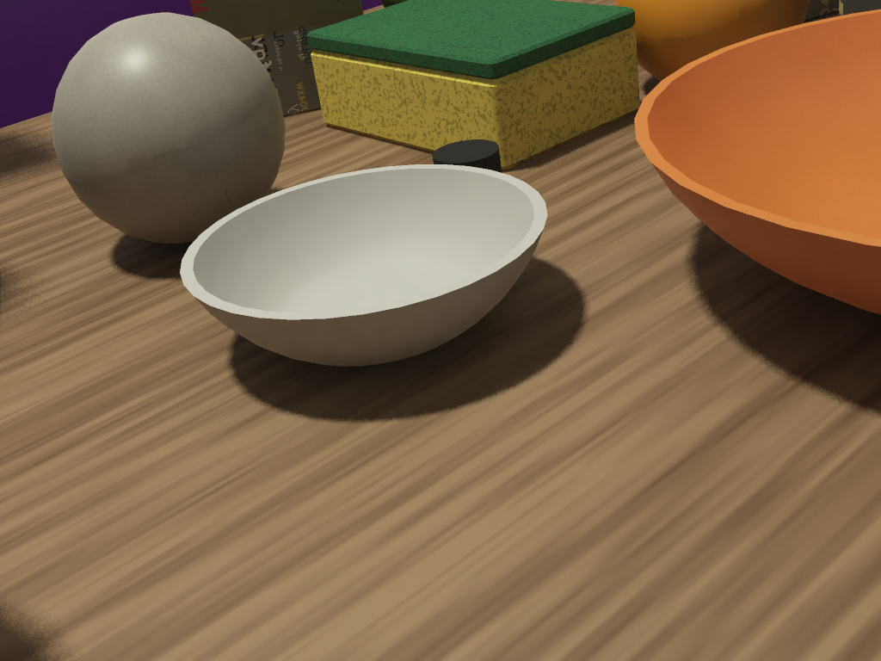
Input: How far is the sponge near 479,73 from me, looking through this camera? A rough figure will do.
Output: 33 cm
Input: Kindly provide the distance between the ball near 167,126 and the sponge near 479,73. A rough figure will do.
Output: 10 cm
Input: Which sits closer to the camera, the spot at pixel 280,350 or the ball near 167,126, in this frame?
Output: the spot at pixel 280,350
